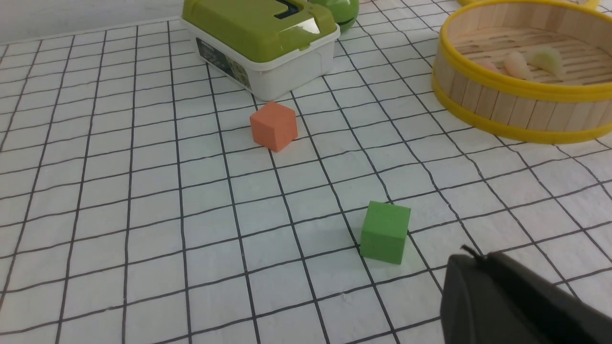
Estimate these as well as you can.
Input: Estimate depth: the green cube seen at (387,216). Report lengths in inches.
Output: around 13.7 inches
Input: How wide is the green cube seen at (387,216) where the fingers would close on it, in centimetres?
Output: around 3.4 centimetres
